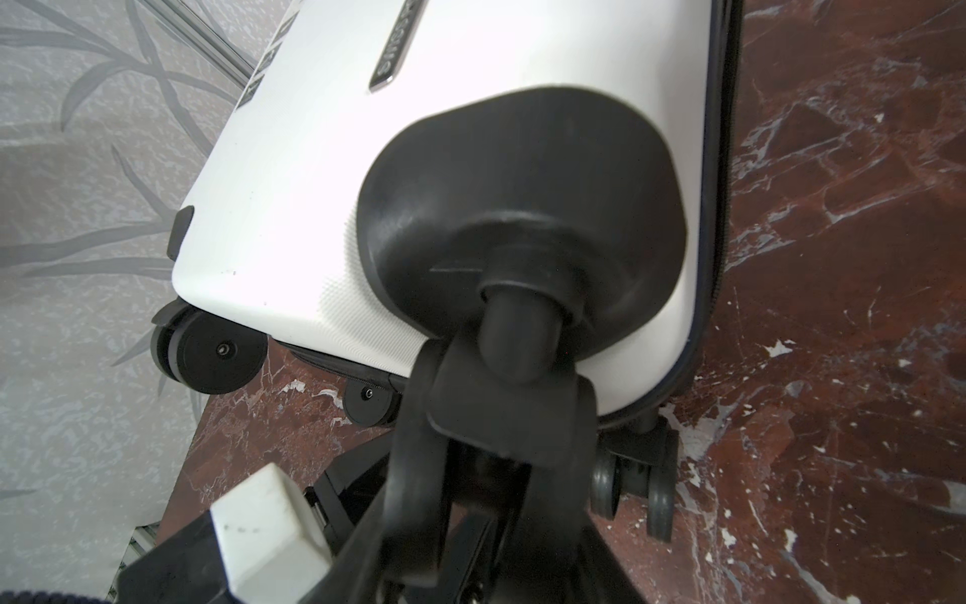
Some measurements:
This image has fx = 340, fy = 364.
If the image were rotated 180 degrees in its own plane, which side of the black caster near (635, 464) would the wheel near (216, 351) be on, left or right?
Right
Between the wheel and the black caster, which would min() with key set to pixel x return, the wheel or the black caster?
The wheel
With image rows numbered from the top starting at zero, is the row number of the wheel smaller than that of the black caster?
Yes
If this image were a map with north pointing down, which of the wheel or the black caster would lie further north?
The black caster
